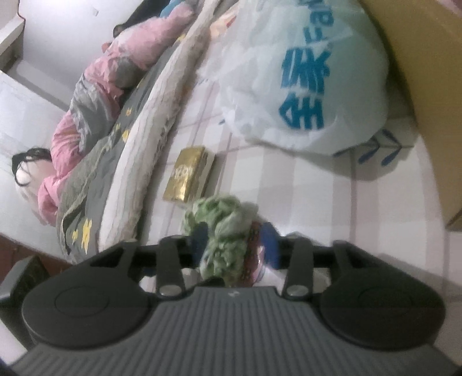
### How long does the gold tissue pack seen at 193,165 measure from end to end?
7.2 centimetres

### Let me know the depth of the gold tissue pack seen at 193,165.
25.1 centimetres

